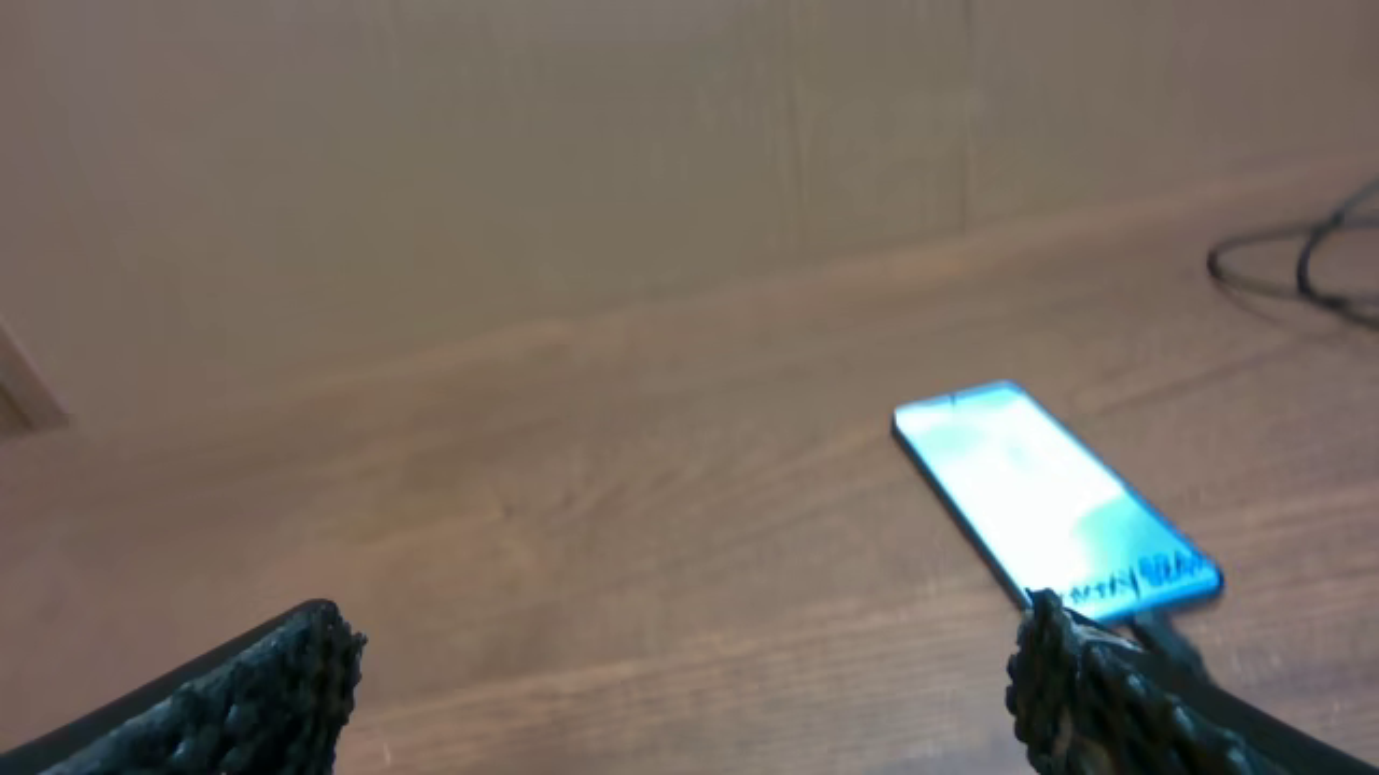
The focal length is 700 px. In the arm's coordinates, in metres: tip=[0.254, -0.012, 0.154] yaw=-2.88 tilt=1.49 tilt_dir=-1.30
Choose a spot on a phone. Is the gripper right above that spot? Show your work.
Phone: at (1074, 539)
Going straight down, the gripper lands: below the image
Error right in the image ≈ 0.141 m
Error up in the image ≈ 0.157 m
Image right, in the arm's axes = (cos(yaw), sin(yaw)) = (cos(-2.88), sin(-2.88)) = (-0.966, -0.259)
Image up, in the arm's axes = (-sin(yaw), cos(yaw)) = (0.259, -0.966)
Move = error right * image right + error up * image up = 0.141 * (-0.966, -0.259) + 0.157 * (0.259, -0.966) = (-0.096, -0.188) m
New position = tip + move = (0.254, -0.012) + (-0.096, -0.188) = (0.158, -0.200) m
Length of the move = sqrt((-0.096)^2 + (-0.188)^2) = 0.211 m
Lined up (within 0.02 m)? 0.211 >= 0.02, so no
